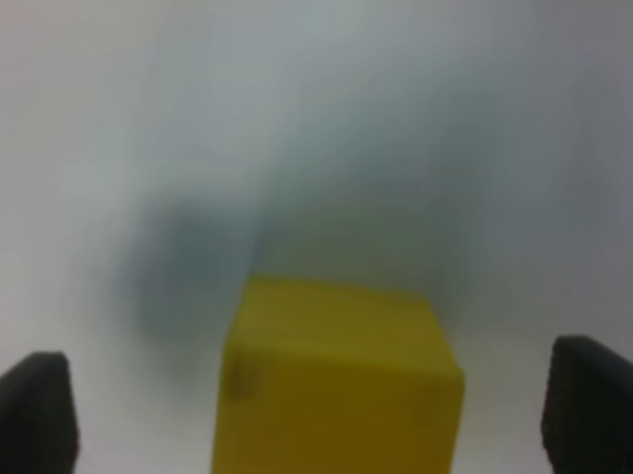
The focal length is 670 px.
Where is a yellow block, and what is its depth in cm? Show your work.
Pixel: (343, 377)
Edge pixels: (222, 373), (462, 398)
Span in the image = √((462 - 222)² + (398 - 373)²) = 241 px
True span ≈ 3.9 cm
Distance = focal length · true span / span in the image = 670 · 3.9 / 241 = 10.8 cm
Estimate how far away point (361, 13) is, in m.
0.14
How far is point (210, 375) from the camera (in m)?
0.15
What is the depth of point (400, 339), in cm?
12.2
